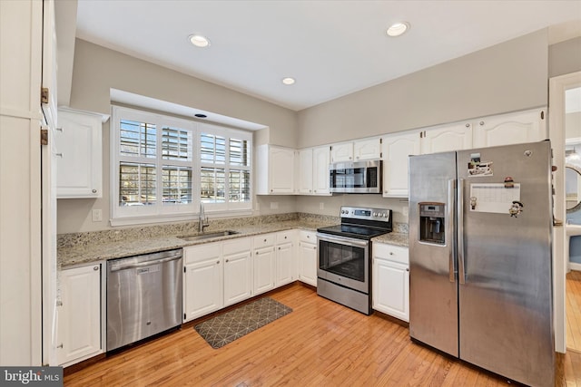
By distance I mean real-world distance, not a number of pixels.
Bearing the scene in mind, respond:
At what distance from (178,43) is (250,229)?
7.45 ft

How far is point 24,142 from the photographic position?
2.78 ft

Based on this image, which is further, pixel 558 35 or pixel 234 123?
pixel 234 123

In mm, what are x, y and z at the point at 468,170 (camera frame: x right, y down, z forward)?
(1458, -185, 2059)

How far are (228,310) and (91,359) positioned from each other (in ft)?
4.27

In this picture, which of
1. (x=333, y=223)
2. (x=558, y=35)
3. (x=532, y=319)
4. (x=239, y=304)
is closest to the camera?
(x=532, y=319)

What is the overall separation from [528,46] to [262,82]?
258 cm

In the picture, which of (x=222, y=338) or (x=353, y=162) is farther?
(x=353, y=162)

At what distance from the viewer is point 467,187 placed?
6.77 ft

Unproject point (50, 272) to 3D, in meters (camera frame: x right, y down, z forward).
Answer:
(-0.94, 0.31, 0.98)

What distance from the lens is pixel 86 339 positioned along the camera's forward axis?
6.73 ft

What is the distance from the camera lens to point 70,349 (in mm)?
1974

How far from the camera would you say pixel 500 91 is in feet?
7.57

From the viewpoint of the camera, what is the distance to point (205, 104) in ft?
10.0

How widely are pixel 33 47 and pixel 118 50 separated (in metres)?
1.92

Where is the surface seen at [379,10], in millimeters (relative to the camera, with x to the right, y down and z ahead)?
(667, -1367, 1878)

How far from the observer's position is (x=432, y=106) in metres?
2.74

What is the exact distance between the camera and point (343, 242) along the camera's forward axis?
313 cm

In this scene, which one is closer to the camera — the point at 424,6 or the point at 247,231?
the point at 424,6

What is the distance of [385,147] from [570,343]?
2.56 metres

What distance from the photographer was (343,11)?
1890 mm

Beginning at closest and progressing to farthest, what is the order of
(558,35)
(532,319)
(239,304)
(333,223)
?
(532,319), (558,35), (239,304), (333,223)

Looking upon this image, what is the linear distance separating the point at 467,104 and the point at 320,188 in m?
2.06
